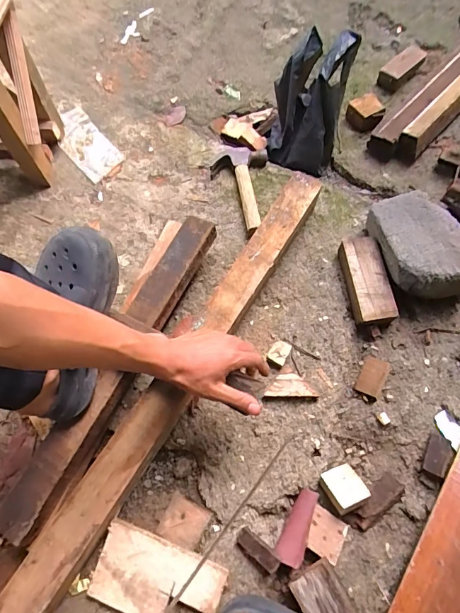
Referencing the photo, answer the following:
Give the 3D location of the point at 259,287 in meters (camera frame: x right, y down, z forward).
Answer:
(0.050, -0.032, 0.678)

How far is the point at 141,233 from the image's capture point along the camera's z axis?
813 millimetres

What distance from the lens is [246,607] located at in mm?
501

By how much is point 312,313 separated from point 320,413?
0.579 ft

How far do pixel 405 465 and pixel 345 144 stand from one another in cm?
67.1

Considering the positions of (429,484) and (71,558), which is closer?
(71,558)

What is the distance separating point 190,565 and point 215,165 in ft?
2.379

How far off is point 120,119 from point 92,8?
0.521 meters

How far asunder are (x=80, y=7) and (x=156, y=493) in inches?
53.01

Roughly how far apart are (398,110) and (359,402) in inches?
25.55

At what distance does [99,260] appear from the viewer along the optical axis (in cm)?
52.9

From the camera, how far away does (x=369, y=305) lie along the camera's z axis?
0.676 meters

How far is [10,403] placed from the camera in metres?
0.482

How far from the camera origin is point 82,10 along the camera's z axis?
1182mm

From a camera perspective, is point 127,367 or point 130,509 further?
point 130,509

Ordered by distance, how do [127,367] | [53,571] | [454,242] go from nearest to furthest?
1. [127,367]
2. [53,571]
3. [454,242]

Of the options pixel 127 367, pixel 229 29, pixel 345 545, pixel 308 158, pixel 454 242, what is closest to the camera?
pixel 127 367

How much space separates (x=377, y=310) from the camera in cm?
67.3

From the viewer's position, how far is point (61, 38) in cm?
109.7

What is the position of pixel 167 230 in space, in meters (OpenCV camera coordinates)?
(-0.119, -0.145, 0.759)

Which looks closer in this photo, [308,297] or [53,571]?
[53,571]

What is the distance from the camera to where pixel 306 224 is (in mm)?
794

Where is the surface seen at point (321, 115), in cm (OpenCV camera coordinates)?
(18.3, -38.3, 79.8)
